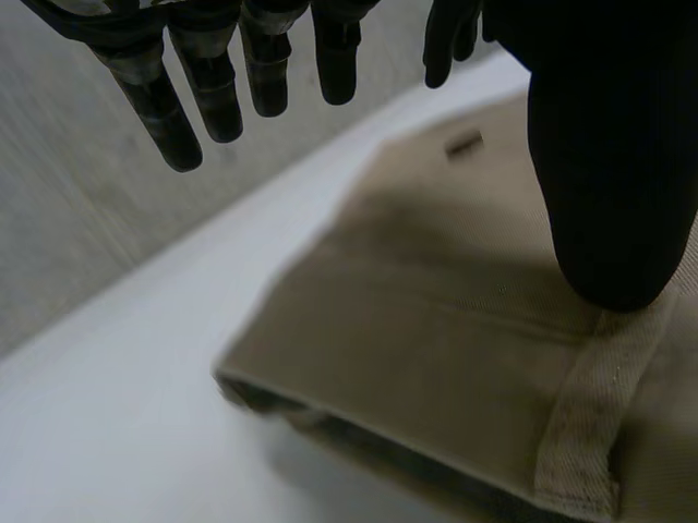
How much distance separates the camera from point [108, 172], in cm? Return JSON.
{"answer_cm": 57.4}
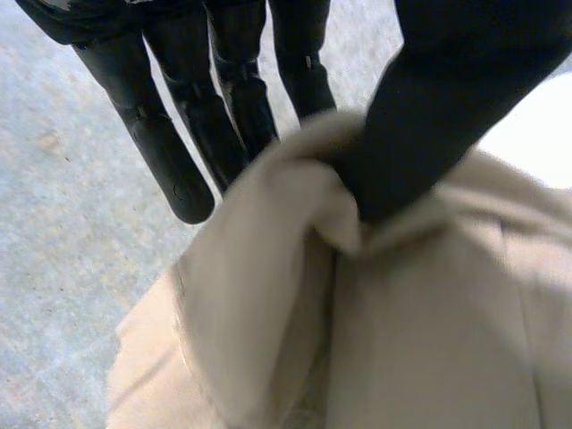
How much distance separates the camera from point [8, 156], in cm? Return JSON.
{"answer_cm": 50.4}
